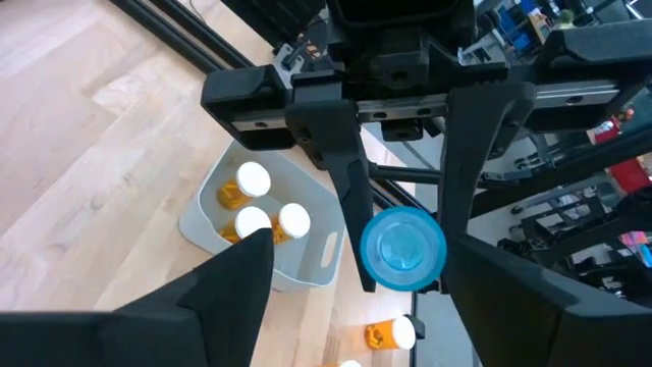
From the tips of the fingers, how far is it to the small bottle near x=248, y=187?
30.7 cm.
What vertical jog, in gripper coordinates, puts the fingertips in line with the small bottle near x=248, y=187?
Down: 8.1 cm.
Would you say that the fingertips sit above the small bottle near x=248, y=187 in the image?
No.
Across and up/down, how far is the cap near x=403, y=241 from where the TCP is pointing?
Right: 1.4 cm, up: 0.4 cm.
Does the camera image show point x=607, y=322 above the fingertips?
No.
